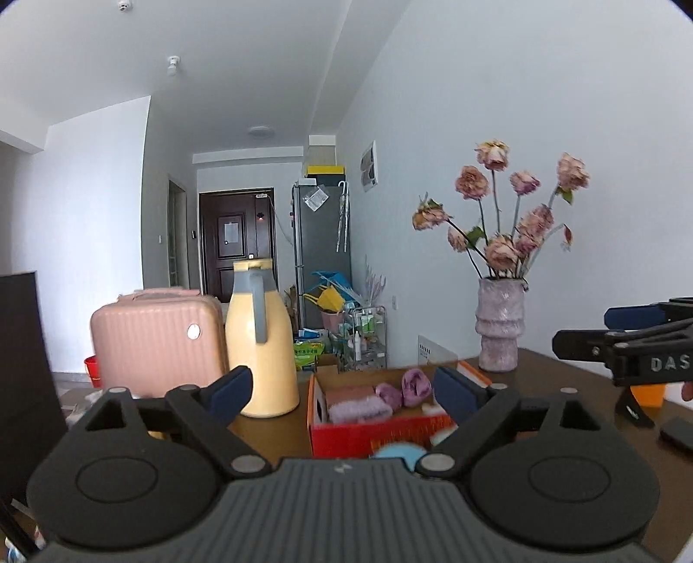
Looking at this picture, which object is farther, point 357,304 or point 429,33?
point 357,304

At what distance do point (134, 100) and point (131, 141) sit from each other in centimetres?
45.4

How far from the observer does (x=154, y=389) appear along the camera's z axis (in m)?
0.58

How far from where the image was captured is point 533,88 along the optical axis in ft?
2.34

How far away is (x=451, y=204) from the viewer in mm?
1344

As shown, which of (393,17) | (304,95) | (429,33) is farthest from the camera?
(304,95)

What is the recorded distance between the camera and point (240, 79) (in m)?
2.33

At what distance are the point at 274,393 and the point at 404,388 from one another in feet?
0.84

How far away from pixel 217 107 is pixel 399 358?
2.97m

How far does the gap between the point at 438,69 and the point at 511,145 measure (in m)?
0.67

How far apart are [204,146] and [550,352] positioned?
4555 mm

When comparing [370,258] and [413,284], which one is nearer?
[413,284]

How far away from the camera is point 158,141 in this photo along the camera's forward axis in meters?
2.64

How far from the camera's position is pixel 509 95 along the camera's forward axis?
0.83m

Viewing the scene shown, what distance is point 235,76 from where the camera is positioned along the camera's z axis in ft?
7.42

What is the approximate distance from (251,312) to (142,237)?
2.51 m

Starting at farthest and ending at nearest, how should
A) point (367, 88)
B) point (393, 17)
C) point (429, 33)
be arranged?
point (367, 88) → point (393, 17) → point (429, 33)

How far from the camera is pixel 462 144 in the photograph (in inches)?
46.18

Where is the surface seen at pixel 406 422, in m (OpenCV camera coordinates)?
(0.090, 0.193, 0.441)

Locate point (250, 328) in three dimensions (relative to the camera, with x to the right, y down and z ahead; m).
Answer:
(-0.173, 0.068, 0.573)

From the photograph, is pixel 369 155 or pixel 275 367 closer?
pixel 275 367

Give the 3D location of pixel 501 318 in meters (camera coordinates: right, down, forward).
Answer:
(0.383, 0.067, 0.728)

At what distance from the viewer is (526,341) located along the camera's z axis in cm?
92.5
